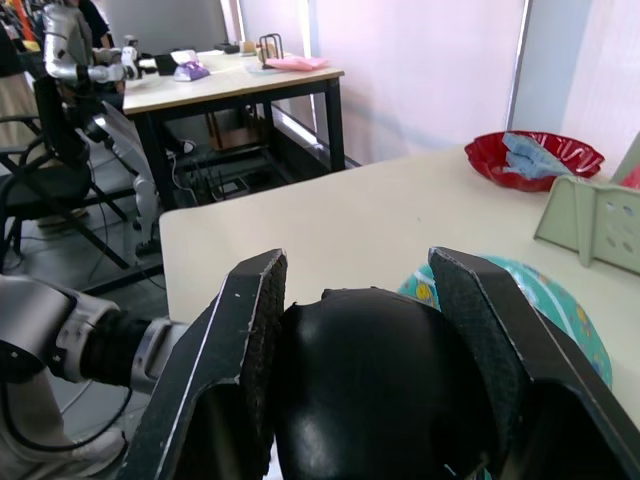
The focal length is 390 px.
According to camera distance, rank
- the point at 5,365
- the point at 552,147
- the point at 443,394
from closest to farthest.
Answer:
the point at 443,394, the point at 5,365, the point at 552,147

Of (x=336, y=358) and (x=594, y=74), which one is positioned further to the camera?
(x=594, y=74)

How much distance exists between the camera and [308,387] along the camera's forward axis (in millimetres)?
69

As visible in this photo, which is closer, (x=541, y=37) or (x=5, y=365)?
(x=5, y=365)

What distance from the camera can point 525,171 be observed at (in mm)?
703

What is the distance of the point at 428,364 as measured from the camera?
0.070m

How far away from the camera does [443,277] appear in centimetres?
8.9

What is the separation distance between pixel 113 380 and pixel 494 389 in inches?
13.68

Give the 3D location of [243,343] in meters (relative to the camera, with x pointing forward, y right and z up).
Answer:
(0.063, -0.013, -0.017)

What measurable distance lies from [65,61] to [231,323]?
170.8 centimetres

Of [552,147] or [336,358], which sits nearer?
[336,358]

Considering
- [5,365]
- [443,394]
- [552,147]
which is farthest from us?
[552,147]

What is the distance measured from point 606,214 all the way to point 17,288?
0.625 metres

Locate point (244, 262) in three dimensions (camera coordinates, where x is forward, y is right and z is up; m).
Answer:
(0.087, -0.017, -0.006)

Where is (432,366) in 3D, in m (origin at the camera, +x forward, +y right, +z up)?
(0.069, 0.020, -0.023)

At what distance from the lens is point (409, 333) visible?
2.92 inches

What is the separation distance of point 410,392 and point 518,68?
3.377 feet

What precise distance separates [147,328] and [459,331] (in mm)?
315

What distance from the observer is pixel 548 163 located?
0.672 m

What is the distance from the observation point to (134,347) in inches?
12.76

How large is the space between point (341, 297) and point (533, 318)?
3.6 cm

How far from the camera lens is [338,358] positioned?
0.071 metres

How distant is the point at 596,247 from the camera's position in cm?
49.8
